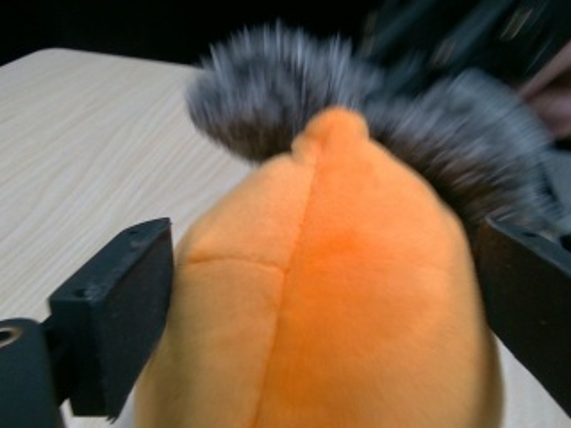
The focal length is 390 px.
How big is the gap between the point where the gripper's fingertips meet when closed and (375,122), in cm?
4.3

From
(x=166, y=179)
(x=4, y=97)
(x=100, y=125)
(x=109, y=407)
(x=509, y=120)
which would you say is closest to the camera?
(x=109, y=407)

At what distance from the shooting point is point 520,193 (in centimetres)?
12.1

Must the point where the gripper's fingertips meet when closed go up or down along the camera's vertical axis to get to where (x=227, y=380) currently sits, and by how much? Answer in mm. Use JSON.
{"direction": "down", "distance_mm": 27}

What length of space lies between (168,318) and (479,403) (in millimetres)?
70

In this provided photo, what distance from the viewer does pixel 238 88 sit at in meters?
0.121

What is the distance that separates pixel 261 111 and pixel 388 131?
0.041 metres

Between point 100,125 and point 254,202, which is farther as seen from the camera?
point 100,125

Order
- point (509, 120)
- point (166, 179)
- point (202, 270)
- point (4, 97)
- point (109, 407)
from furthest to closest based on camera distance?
point (4, 97) → point (166, 179) → point (509, 120) → point (202, 270) → point (109, 407)

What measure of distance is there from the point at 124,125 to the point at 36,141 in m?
0.076

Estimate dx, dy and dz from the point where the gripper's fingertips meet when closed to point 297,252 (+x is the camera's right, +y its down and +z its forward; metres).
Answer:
(-0.008, 0.001, -0.026)

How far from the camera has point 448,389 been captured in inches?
3.01

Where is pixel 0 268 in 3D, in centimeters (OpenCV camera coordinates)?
(-17.6, 3.4, 24.0)

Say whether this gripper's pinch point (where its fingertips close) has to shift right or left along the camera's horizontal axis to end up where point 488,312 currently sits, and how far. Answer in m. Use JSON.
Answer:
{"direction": "right", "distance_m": 0.037}

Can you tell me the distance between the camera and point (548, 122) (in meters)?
0.189

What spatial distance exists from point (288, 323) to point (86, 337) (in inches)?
1.51

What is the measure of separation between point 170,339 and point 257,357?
2.2cm

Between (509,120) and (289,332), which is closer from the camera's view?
(289,332)

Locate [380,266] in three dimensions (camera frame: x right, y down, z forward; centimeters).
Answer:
(2.1, 1.2, 8.5)

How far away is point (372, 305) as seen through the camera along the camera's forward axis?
0.082 m

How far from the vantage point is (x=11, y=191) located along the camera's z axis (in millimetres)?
295

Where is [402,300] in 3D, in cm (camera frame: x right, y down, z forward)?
(2.5, 1.8, 8.2)

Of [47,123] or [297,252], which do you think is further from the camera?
[47,123]

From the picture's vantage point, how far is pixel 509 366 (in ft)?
0.638

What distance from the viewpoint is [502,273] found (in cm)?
8.6

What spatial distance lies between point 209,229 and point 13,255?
219 mm

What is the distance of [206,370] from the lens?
0.083 metres
